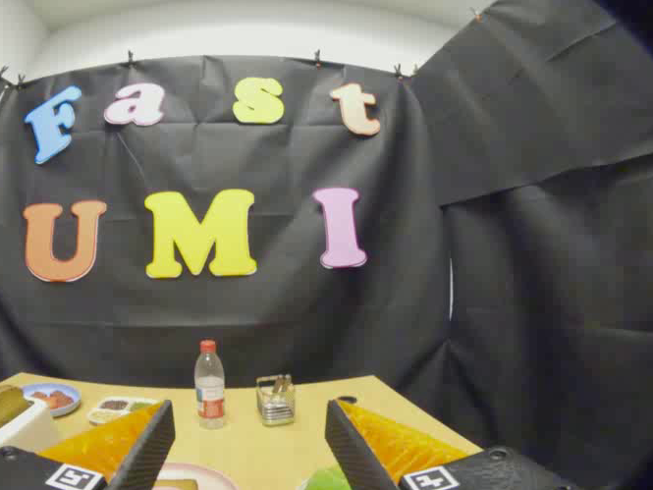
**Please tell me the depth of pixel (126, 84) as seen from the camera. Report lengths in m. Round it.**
0.91 m.

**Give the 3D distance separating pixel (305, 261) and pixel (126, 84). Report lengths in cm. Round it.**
108 cm.

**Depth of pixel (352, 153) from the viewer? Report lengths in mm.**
1138 mm.

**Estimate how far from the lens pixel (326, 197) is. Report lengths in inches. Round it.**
43 in.

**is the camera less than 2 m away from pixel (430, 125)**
Yes.

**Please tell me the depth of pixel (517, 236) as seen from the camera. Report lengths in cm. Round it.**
83 cm.

